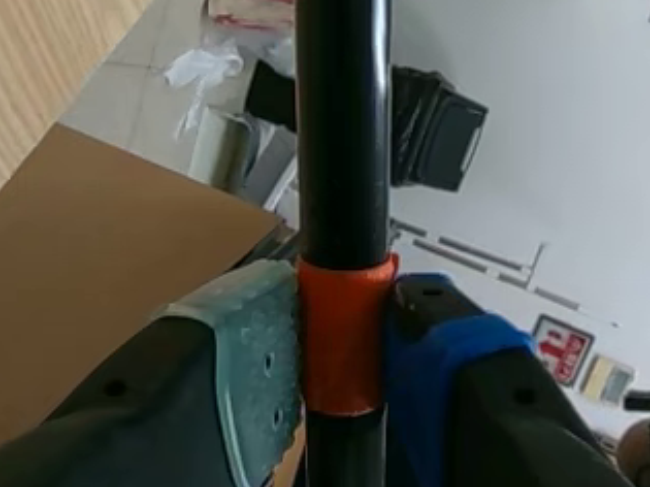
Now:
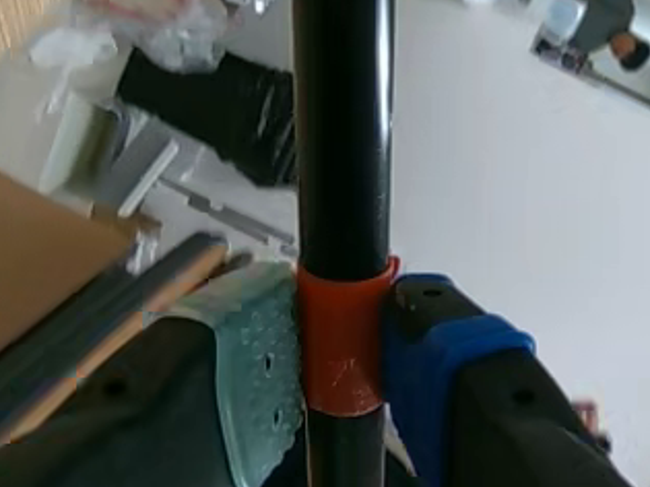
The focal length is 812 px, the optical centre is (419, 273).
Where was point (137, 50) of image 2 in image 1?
[261, 63]
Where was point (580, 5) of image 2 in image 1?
out of view
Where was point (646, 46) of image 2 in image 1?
out of view
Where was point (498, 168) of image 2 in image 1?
[625, 145]
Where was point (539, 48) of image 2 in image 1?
out of view
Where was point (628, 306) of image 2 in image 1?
out of view
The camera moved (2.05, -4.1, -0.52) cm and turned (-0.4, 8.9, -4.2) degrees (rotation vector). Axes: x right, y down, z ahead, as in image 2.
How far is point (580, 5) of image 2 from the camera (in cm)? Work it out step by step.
In image 1: out of view, so can't triangulate
Estimated depth ≈ 216.1 cm
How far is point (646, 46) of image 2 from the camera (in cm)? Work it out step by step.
In image 1: out of view, so can't triangulate
Estimated depth ≈ 217.8 cm
